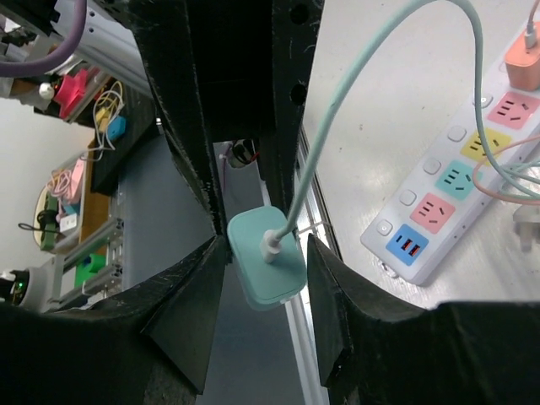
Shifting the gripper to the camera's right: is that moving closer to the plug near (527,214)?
yes
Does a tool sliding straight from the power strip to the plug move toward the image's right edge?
yes
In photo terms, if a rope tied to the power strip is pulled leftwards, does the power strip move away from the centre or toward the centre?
toward the centre
